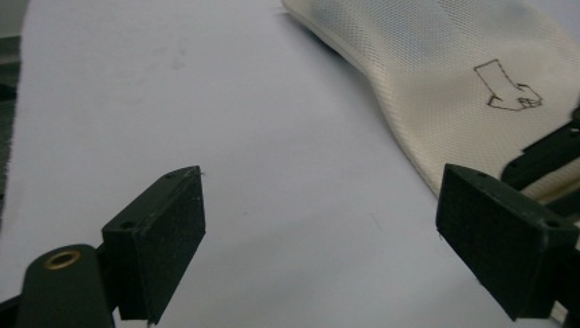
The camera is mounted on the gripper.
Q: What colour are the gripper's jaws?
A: The gripper's jaws are black.
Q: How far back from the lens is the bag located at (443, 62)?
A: 10.8 inches
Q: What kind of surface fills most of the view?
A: Most of the view is a plain, smooth, pale surface that looks like a tabletop.
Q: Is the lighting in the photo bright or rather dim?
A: The lighting is rather dim, with a greyish cast over the scene.
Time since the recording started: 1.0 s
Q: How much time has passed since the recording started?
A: 1.0 s has passed since the recording started.
